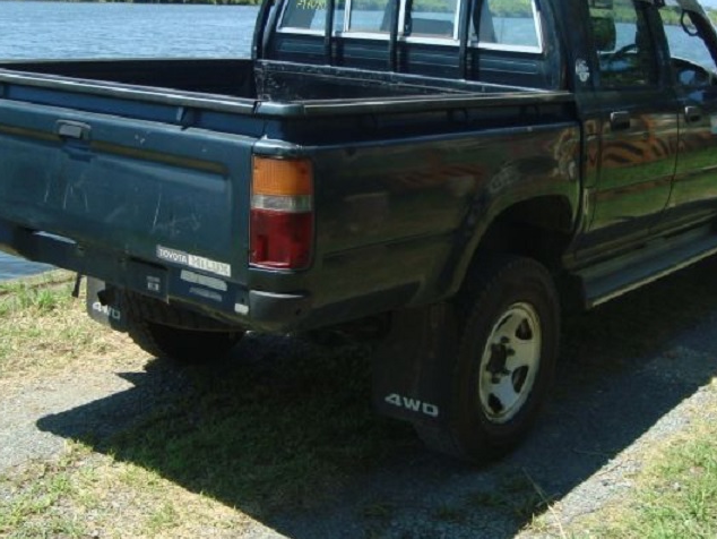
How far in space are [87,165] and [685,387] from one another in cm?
332

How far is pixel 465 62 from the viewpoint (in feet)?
15.8

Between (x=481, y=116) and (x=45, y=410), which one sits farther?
(x=45, y=410)

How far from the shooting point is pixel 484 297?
4.00 meters

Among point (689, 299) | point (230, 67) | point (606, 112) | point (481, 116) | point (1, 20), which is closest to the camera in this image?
point (481, 116)

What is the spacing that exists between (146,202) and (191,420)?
1.48 meters

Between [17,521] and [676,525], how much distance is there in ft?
8.01

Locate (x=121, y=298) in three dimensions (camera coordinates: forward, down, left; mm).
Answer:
(4201, 118, 982)

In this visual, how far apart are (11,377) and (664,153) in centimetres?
357

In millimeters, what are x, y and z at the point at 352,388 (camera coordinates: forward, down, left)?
(5053, 598, 29)

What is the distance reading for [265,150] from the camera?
3.11 meters

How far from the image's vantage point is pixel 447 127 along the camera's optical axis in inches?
145

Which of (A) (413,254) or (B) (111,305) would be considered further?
(B) (111,305)

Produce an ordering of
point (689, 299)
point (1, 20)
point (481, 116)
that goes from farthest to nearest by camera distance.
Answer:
point (1, 20) → point (689, 299) → point (481, 116)

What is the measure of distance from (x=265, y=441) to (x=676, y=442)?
187 centimetres

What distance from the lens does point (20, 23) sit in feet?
118

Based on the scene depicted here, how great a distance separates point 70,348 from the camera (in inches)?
216

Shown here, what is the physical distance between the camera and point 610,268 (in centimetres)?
521

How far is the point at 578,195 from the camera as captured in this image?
453 cm

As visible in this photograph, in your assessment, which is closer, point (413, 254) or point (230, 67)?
point (413, 254)

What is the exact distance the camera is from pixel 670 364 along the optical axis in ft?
18.4

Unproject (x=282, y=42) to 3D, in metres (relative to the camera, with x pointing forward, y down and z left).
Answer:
(5.66, -1.30, 0.44)

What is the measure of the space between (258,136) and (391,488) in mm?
1685
